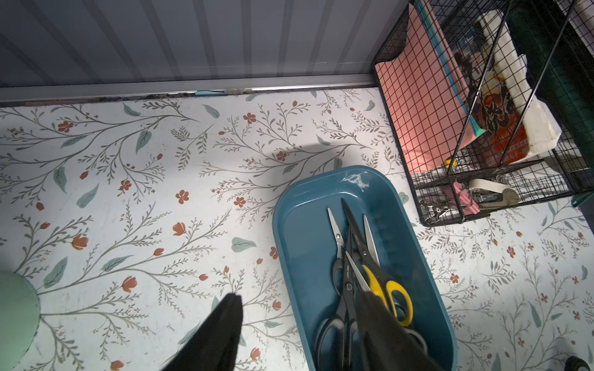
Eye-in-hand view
(1) From fingertips to the yellow-and-black plastic-handled scissors at x=382, y=285, what's the distance?
Solution: 8.6 inches
